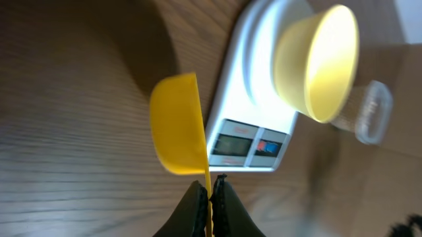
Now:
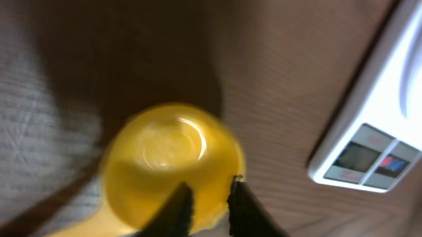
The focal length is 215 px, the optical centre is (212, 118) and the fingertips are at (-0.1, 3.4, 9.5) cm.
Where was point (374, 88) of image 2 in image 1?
[225, 92]
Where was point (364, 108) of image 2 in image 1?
[223, 107]
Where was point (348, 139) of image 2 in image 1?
[216, 132]
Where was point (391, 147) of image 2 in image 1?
[260, 134]
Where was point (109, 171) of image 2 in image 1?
out of view
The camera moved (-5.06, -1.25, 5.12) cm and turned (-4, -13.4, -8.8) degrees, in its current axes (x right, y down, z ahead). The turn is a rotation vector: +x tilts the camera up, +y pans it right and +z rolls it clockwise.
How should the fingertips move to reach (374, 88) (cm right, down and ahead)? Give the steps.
Match in image 1: (225, 92)
Lens distortion: small
Corrected for the turn = (225, 92) rotated by (4, 13.4, 8.8) degrees = (283, 82)
Disparity in x = 283 - 374 = -91 px
Pixels from centre = 283 - 212 = 71 px
Depth = (focal length · move right - pixels from centre · move ahead) / disparity = (215 · (-5.06) - 71 · 5.12) / (-91) = (-1087.9 - 363.52) / (-91) = -1451.42 / (-91) = 15.9 cm
Right of the camera ≈ 12.2 cm
Down from the camera ≈ -2.3 cm
Offset = (right, down, depth) - fingertips = (12.2, -2.3, 15.9) - (-0.1, 3.4, 9.5) = (12.3, -5.7, 6.4) cm
If I closed now, would that point be between the fingertips? no
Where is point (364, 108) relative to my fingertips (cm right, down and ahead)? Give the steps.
Match in image 1: (223, 107)
Lens distortion: small
Corrected for the turn = (223, 107) rotated by (4, 13.4, 8.8) degrees = (278, 97)
Disparity in x = 278 - 364 = -86 px
Pixels from centre = 278 - 212 = 66 px
Depth = (focal length · move right - pixels from centre · move ahead) / disparity = (215 · (-5.06) - 66 · 5.12) / (-86) = (-1087.9 - 337.92) / (-86) = -1425.82 / (-86) = 16.6 cm
Right of the camera ≈ 11.9 cm
Down from the camera ≈ -0.8 cm
Offset = (right, down, depth) - fingertips = (11.9, -0.8, 16.6) - (-0.1, 3.4, 9.5) = (12.0, -4.2, 7.1) cm
If I closed now, would that point be between the fingertips? no
